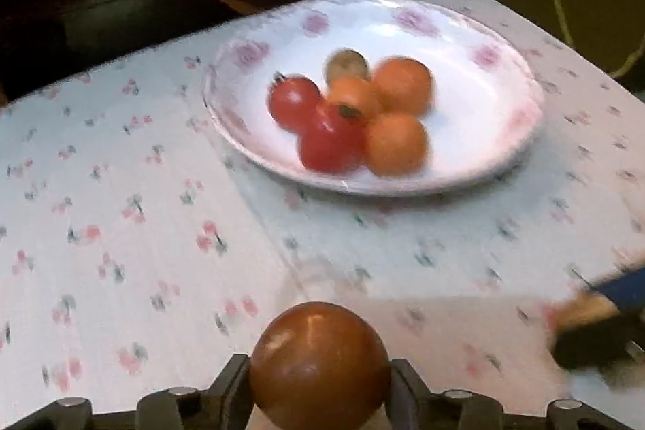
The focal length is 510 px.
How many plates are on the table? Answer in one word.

One

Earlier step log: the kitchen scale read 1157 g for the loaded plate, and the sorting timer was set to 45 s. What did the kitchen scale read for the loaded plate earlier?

The kitchen scale read 1157 g for the loaded plate.

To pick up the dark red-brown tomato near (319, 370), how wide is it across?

approx. 40 mm

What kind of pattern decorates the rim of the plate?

Pink flowers

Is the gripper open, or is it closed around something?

Closed around a brown tomato

